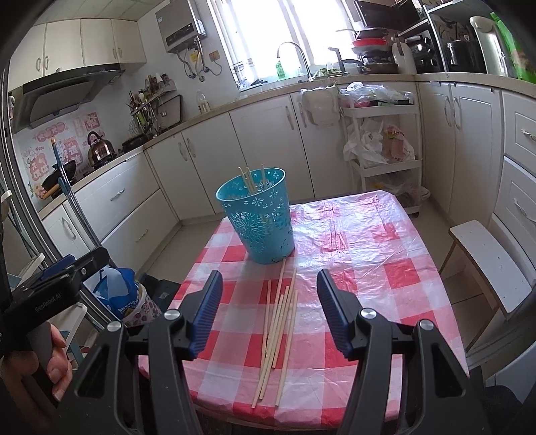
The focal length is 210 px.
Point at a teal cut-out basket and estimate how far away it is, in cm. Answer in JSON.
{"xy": [259, 218], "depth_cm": 34.4}
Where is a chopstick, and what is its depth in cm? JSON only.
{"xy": [294, 301], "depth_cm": 31.8}
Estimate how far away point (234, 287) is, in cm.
38.0
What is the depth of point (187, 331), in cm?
7.3
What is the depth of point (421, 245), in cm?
31.3
